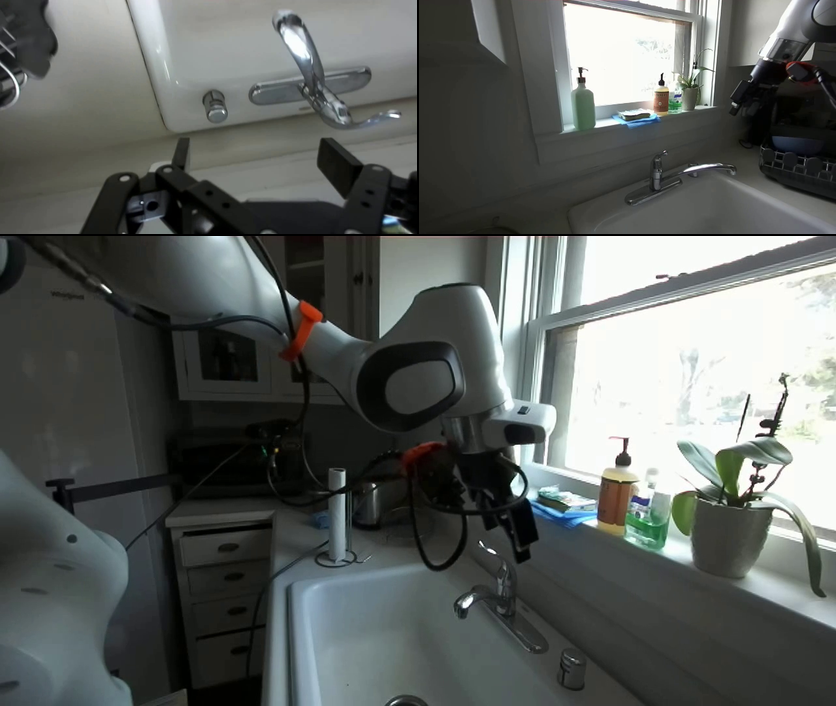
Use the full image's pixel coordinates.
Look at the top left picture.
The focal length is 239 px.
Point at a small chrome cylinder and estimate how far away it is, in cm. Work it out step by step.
Location: (215, 107)
Endpoints: (210, 89), (219, 123)
Apparent size = √((219 − 210)² + (123 − 89)²) = 35 px
Physical size ≈ 6.9 cm
Depth = focal length × physical size ÷ apparent size = 239 × 6.9 ÷ 35 = 47.1 cm
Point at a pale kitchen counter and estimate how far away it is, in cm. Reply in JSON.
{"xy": [97, 84], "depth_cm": 43.6}
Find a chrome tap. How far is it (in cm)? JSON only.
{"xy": [313, 78], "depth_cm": 35.0}
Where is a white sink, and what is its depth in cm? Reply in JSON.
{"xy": [228, 35], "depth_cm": 40.9}
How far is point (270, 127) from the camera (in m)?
0.54
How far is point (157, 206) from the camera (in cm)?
11.5
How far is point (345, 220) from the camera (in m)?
0.07
